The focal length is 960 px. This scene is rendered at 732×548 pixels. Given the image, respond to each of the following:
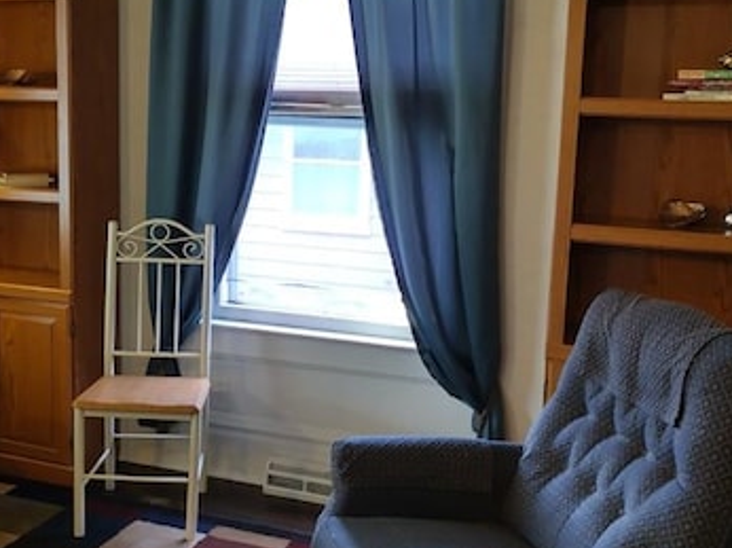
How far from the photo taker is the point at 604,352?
226 centimetres

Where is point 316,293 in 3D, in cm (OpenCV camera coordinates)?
(-18, 7, 346)

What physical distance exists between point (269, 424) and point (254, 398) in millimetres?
107

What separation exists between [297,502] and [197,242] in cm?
99

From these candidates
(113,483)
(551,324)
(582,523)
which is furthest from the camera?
(113,483)

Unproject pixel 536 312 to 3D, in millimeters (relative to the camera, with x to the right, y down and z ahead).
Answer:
(543, 121, 3145)

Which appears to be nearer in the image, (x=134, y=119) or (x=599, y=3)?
(x=599, y=3)

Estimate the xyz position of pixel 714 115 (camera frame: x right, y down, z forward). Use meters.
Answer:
(0.93, -0.43, 2.64)

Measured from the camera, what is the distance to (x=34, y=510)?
10.6ft

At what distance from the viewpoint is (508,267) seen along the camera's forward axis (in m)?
3.14

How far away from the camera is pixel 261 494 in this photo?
11.4 ft

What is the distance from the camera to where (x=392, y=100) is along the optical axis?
3053mm

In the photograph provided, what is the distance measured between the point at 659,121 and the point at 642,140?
0.24 ft

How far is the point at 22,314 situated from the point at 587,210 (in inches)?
77.5

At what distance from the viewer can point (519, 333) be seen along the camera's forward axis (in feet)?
10.4

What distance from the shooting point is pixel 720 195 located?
294 cm

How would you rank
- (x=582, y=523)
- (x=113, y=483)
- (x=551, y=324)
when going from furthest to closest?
(x=113, y=483) → (x=551, y=324) → (x=582, y=523)

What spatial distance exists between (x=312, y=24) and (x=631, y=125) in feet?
3.64

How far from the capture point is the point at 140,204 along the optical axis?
3.53 meters

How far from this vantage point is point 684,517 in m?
1.83

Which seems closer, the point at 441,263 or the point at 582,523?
the point at 582,523

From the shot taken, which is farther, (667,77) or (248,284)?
(248,284)

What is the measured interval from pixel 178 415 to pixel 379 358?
74 cm
